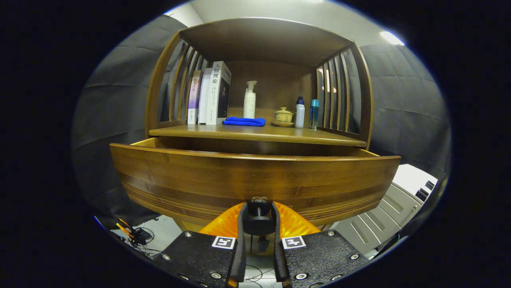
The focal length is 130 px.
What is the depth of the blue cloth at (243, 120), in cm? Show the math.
Actual span ≈ 14.0 cm
Edge pixels: (224, 120), (265, 122)
Span in the image = √((265 − 224)² + (122 − 120)²) = 41 px
Depth = focal length × actual span ÷ span in the image = 130 × 14.0 ÷ 41 = 44.4 cm
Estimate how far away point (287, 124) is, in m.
0.47
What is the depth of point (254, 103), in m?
0.47
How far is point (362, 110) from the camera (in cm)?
24.5
